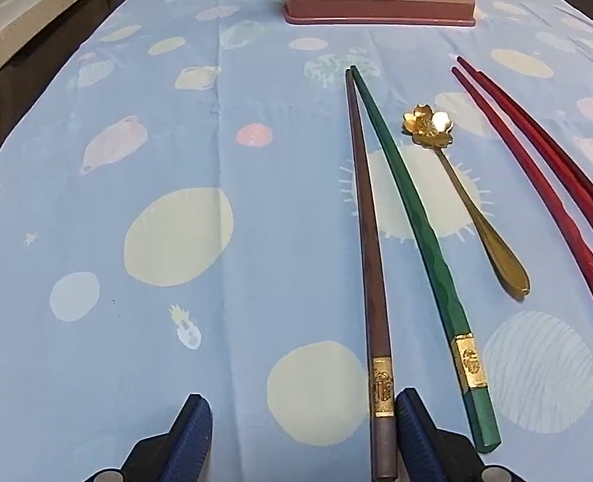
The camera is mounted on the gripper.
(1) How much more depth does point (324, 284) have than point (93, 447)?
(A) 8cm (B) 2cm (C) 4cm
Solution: (C) 4cm
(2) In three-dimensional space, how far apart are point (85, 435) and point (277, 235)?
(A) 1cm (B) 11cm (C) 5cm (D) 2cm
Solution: (B) 11cm
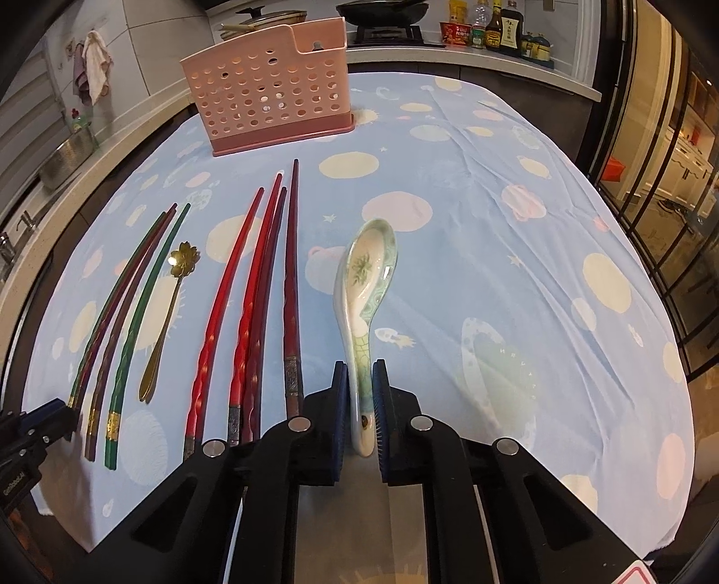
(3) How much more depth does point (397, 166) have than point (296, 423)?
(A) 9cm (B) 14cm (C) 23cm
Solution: (B) 14cm
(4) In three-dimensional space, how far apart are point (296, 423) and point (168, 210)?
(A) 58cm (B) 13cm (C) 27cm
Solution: (C) 27cm
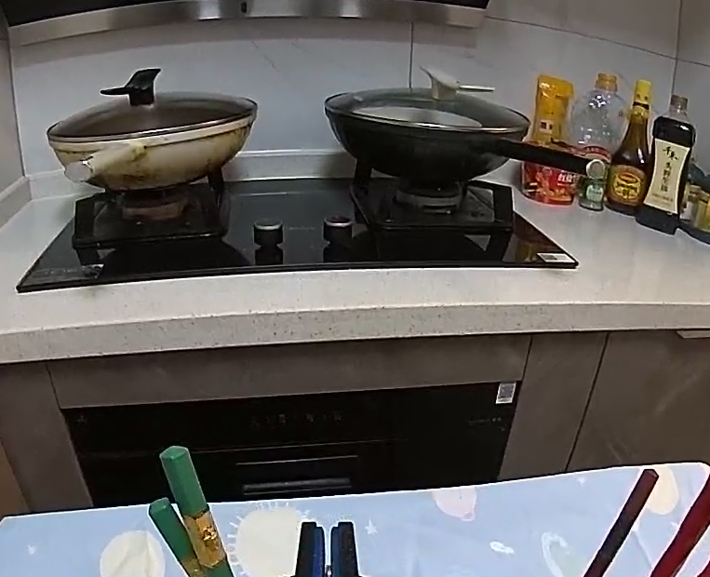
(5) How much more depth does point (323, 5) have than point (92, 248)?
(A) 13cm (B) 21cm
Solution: (B) 21cm
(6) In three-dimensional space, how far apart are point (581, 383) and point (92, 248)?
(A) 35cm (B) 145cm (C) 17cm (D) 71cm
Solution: (D) 71cm
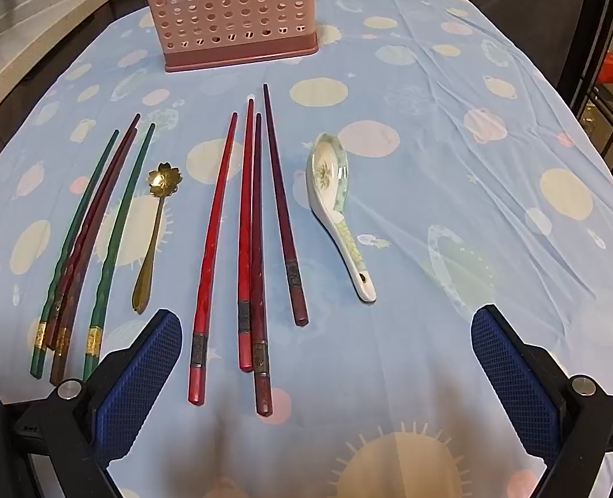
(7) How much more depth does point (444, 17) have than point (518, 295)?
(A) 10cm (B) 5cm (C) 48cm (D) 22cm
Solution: (D) 22cm
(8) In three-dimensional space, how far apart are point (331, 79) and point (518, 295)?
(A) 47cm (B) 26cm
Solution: (B) 26cm
